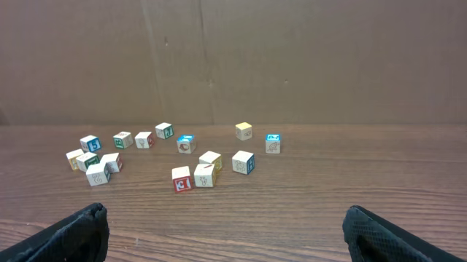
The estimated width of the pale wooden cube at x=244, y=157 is 40 mm.
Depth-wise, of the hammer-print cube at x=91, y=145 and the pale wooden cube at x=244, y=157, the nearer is the pale wooden cube.
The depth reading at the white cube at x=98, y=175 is 431 mm.
